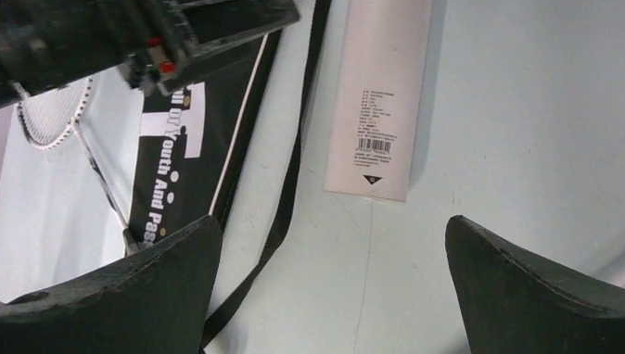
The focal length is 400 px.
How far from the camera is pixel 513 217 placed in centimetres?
27.8

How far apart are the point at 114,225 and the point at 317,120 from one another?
12.15 inches

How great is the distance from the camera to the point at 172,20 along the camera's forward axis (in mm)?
195

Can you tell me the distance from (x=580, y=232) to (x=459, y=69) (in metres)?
0.149

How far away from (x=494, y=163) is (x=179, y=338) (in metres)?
0.253

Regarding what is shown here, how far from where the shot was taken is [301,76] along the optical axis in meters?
0.390

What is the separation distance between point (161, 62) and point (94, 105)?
411 mm

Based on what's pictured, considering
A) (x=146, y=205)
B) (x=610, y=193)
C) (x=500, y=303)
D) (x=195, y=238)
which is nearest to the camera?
(x=500, y=303)

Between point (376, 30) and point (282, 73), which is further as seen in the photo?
point (282, 73)

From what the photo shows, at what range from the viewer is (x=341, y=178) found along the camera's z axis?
0.931ft

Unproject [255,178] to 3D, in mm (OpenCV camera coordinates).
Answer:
(-56, 1, 404)

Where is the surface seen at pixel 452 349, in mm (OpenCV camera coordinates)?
(104, 128, 289)

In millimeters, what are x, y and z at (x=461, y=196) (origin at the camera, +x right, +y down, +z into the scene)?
(114, 15, 299)

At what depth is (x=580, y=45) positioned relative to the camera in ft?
0.882

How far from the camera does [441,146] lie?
1.021ft

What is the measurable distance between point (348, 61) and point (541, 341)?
0.248 m

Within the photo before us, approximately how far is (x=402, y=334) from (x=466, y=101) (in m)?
0.189

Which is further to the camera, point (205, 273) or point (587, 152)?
point (587, 152)

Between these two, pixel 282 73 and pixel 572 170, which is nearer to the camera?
pixel 572 170

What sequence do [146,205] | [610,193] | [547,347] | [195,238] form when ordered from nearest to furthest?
1. [547,347]
2. [195,238]
3. [610,193]
4. [146,205]

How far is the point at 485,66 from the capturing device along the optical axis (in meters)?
0.301

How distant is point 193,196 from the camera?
0.430 metres

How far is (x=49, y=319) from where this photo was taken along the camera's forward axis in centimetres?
6.3
